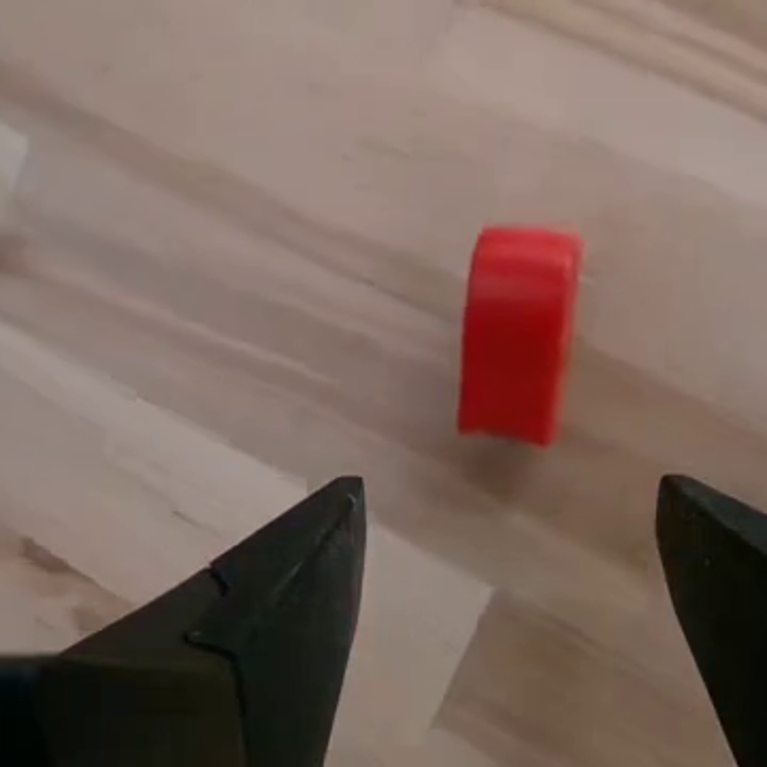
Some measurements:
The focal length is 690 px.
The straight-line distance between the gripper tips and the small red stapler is 3.0 centimetres.
